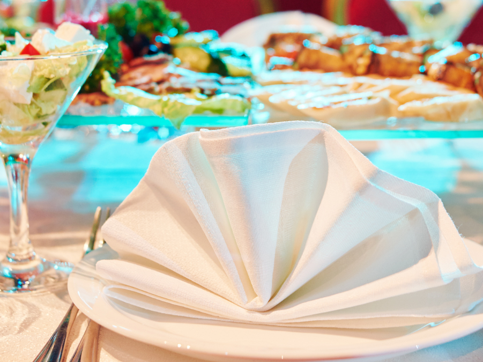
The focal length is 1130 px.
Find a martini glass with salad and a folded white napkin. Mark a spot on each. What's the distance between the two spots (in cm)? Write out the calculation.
Martini glass with salad: at (17, 125), depth ≈ 66.6 cm
Folded white napkin: at (285, 235), depth ≈ 58.7 cm
Offset across the image ≈ 16.5 cm
Depth offset = 66.6 - 58.7 = 7.9 cm
Straight-line distance = √(offset across the image² + depth offset²) = √(16.5² + 7.9²) = 18.3 cm
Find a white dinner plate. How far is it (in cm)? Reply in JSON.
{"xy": [284, 335], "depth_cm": 55.0}
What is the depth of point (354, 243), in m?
0.576
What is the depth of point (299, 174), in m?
0.591
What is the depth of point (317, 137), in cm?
59.0
